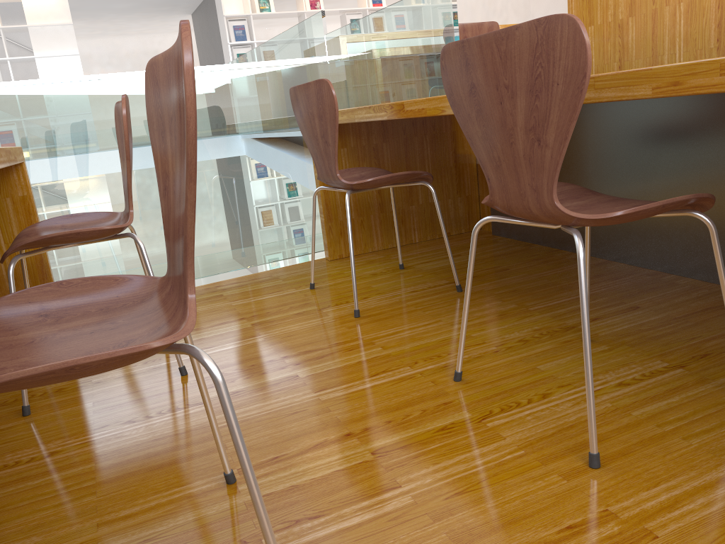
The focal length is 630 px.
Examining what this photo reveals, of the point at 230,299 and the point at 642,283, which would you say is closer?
the point at 642,283

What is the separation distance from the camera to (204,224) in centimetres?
243

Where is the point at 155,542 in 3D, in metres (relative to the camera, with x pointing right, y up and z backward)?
(-0.31, -0.41, -0.94)

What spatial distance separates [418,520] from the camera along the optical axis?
36.4 inches

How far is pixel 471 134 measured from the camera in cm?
117

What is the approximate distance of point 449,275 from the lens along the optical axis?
221 centimetres

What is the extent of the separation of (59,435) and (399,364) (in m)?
0.76

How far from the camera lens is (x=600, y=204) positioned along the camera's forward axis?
47.2 inches

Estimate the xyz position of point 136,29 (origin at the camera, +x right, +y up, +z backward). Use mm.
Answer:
(-3752, 4035, -10448)

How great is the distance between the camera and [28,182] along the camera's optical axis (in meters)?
2.01

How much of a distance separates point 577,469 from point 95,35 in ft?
37.7

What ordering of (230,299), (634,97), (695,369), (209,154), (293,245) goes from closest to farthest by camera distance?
(634,97) < (695,369) < (230,299) < (209,154) < (293,245)

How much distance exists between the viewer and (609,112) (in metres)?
2.03

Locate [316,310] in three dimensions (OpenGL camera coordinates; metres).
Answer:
(-0.15, -0.12, -1.99)

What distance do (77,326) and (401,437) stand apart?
0.62m

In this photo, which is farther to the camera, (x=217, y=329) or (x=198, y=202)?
(x=198, y=202)

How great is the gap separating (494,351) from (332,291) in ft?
2.65

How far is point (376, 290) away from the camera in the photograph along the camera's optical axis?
2.14 m

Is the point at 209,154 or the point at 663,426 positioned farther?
the point at 209,154

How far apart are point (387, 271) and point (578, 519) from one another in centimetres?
153

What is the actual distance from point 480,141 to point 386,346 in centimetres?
66

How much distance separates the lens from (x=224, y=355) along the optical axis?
1.69 metres

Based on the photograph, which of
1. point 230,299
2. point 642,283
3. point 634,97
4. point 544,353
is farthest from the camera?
point 230,299
